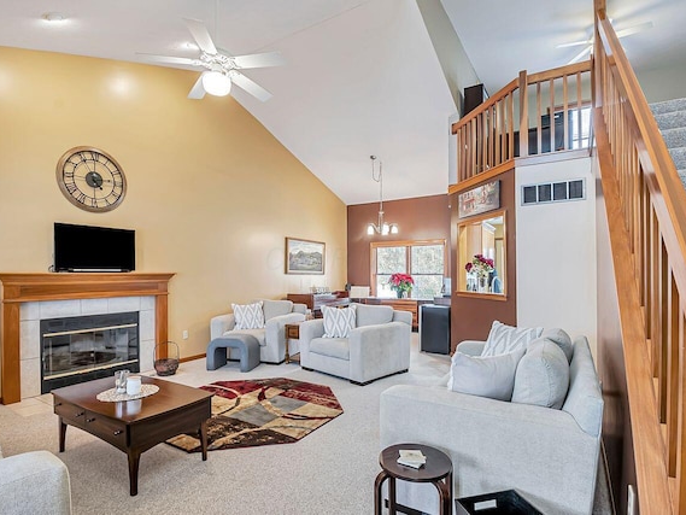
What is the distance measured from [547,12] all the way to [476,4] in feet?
3.08

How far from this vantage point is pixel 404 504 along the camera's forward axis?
213 cm

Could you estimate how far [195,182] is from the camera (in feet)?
19.7

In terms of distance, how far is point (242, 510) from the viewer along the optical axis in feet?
7.35

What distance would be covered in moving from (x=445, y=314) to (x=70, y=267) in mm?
5051

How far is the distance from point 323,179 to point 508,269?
492 centimetres

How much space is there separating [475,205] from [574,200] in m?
1.25

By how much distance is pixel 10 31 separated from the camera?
3.70 meters

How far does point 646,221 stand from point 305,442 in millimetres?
2665

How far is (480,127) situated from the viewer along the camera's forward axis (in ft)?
17.1

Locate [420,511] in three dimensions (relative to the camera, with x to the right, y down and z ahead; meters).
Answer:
(0.40, 1.32, 2.07)

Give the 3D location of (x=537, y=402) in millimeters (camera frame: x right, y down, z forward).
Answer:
(948, 708, 1961)

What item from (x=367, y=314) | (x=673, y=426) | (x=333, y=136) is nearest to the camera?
(x=673, y=426)

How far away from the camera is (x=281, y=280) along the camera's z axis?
24.7 ft

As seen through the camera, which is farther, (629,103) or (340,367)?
(340,367)

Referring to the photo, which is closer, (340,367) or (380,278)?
(340,367)

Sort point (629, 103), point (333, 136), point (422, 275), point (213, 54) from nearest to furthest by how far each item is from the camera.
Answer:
point (629, 103) → point (213, 54) → point (333, 136) → point (422, 275)

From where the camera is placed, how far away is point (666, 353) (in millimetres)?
1309

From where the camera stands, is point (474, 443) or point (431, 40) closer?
point (474, 443)

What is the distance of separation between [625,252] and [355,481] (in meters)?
2.01

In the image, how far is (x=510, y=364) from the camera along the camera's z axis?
2206 mm

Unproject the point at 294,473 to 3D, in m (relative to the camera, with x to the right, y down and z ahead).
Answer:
(-0.32, 1.42, 2.64)

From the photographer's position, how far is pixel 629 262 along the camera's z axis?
1821 mm
